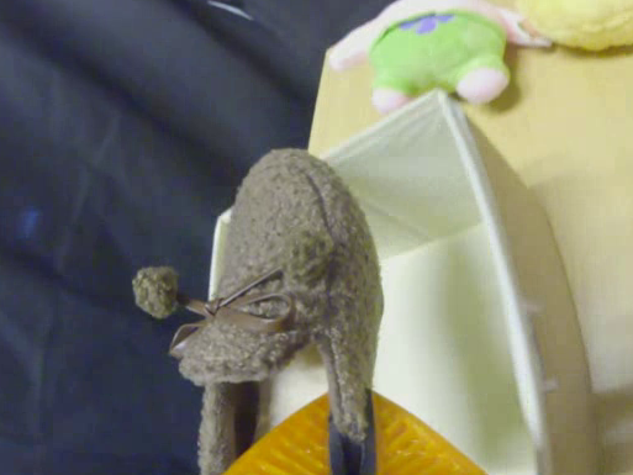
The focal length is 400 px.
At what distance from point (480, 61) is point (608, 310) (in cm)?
27.1

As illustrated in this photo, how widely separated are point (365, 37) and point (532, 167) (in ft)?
0.744

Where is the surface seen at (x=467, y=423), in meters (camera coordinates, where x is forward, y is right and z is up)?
(0.243, 0.103, -0.151)

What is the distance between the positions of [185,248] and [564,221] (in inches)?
21.62

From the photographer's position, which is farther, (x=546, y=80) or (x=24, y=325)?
(x=24, y=325)

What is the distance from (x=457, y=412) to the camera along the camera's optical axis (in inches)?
9.92

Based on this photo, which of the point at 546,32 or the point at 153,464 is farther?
the point at 153,464

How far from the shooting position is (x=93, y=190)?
551 millimetres

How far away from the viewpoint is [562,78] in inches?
12.54

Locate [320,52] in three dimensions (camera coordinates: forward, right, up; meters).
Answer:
(0.707, -0.001, 0.409)

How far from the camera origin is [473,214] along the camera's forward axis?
0.916 feet

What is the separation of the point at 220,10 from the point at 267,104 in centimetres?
23.7

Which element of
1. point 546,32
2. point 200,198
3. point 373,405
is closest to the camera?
point 373,405

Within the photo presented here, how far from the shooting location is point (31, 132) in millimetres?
482

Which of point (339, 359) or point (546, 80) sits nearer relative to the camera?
point (339, 359)

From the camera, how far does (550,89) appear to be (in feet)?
1.063

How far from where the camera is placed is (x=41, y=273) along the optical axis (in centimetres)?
48.9

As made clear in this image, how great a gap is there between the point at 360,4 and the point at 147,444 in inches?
35.69

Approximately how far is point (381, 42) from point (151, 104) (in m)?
0.441

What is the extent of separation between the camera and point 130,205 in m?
0.589

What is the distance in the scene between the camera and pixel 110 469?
1.552ft

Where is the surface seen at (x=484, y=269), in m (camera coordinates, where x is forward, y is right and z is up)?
(0.281, 0.124, -0.027)

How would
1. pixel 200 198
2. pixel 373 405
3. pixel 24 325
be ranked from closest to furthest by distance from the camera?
pixel 373 405
pixel 24 325
pixel 200 198
